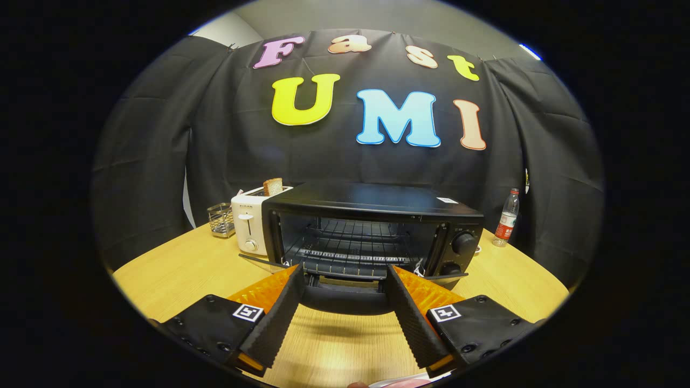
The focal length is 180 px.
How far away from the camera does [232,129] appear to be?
623 millimetres

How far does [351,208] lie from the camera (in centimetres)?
22.1

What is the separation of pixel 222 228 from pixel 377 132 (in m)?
0.691

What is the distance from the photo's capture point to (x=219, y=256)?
337 millimetres

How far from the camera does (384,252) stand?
14.84 inches

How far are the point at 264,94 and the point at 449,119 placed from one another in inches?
34.18

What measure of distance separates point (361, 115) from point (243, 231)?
64.0 centimetres

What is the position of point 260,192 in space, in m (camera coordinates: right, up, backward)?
(-0.249, 0.029, -0.446)

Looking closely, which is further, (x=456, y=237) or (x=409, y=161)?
(x=409, y=161)

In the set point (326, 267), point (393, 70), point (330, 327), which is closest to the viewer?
point (330, 327)

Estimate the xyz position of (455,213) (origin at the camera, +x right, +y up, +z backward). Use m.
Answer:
(0.147, -0.019, -0.214)

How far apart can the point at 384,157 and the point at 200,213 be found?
2.891ft

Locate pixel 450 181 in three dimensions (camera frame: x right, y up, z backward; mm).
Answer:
(450, 98, -693)

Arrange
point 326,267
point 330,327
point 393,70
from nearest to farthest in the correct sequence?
point 330,327
point 326,267
point 393,70

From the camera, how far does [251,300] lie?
7.7 centimetres

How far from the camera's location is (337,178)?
27.28 inches

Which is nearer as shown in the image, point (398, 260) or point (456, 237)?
point (456, 237)

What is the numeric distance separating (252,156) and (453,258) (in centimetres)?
78.9

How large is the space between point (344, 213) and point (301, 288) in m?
0.119

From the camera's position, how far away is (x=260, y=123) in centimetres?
63.3

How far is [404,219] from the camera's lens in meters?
0.217

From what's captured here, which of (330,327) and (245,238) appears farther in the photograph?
(245,238)

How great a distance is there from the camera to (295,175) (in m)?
0.687
